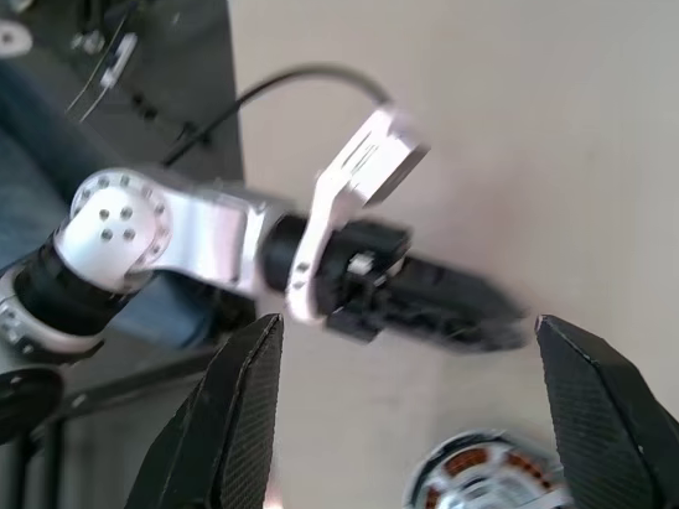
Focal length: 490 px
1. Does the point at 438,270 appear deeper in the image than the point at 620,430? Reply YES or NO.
YES
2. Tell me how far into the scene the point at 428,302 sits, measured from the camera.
That's 9.3 inches.
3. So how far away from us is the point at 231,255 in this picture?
Looks like 11.0 inches.
